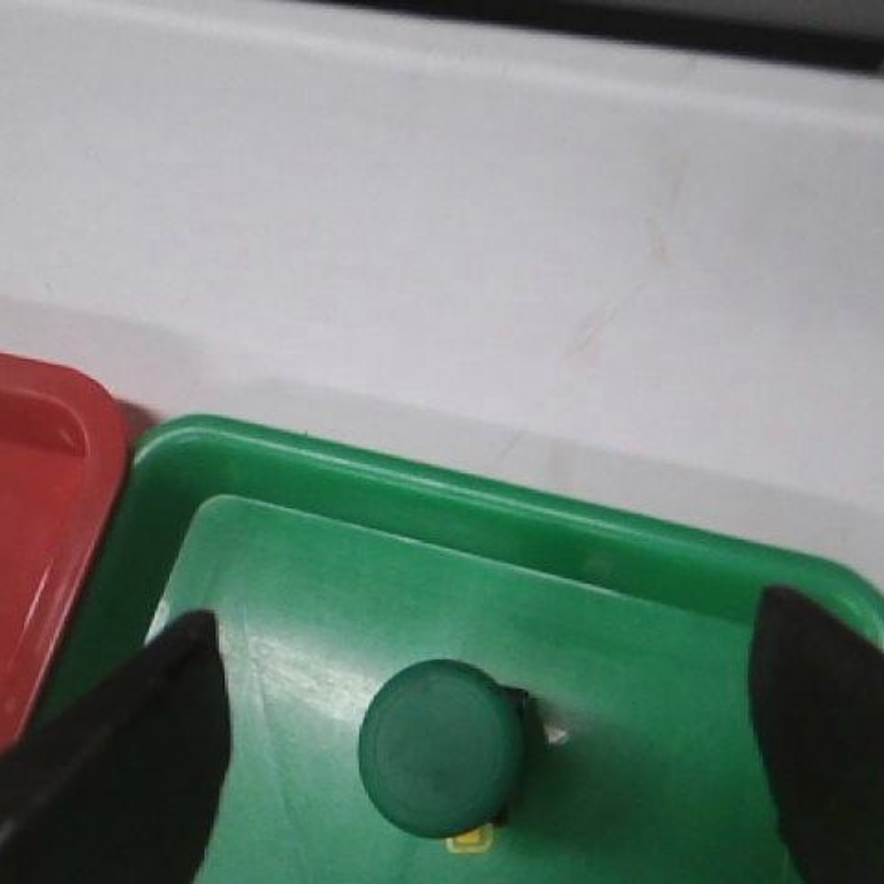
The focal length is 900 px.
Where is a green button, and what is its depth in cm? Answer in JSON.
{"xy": [441, 741], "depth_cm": 21.0}
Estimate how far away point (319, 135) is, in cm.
37.1
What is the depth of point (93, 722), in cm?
8.5
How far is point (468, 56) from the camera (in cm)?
37.6
